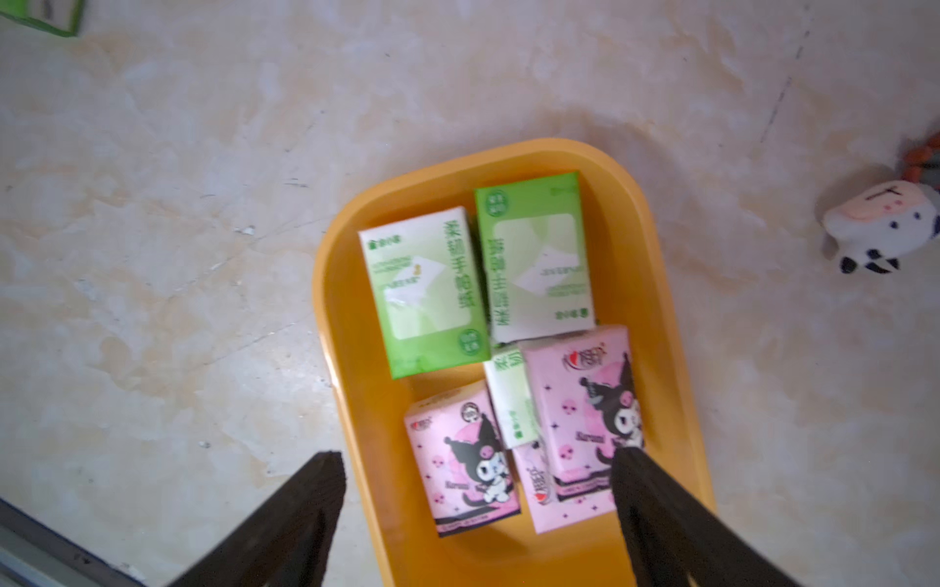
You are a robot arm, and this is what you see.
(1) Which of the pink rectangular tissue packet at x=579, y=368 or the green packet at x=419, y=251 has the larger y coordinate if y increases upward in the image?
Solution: The green packet.
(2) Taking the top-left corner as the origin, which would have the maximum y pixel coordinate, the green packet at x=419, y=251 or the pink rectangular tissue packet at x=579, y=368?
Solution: The pink rectangular tissue packet.
